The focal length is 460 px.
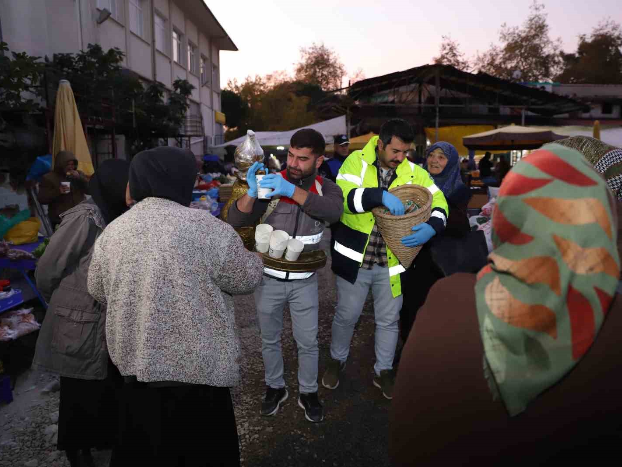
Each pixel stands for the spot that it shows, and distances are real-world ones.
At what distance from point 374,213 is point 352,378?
1.55 meters

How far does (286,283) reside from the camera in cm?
316

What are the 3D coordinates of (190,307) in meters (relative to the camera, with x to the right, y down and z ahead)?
(-0.50, 0.30, 1.93)

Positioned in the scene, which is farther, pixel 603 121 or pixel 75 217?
pixel 603 121

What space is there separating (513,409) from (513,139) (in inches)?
397

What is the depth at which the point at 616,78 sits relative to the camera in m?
41.9

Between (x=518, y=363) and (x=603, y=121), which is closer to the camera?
(x=518, y=363)

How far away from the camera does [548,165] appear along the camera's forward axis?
1.06 meters

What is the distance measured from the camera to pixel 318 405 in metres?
3.32

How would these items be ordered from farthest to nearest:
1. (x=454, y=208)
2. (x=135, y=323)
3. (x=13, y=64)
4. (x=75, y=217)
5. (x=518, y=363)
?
1. (x=13, y=64)
2. (x=454, y=208)
3. (x=75, y=217)
4. (x=135, y=323)
5. (x=518, y=363)

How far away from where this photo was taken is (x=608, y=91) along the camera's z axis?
31137 mm

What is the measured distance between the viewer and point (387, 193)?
306 centimetres

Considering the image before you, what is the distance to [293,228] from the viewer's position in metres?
3.18

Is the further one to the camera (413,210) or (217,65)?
(217,65)

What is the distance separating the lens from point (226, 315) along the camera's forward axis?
6.83ft

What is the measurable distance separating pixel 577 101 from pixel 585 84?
16.0 m

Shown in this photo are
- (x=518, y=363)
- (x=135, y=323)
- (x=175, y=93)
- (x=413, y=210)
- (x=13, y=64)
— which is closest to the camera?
(x=518, y=363)

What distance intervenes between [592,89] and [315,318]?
34.9 m

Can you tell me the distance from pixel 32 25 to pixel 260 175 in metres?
8.96

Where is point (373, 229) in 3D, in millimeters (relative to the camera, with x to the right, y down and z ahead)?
(465, -31, 3425)

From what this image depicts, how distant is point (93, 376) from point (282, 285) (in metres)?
1.24

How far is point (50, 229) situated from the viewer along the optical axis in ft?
20.8

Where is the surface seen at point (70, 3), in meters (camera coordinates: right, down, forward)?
(-5.63, -5.38, 11.02)
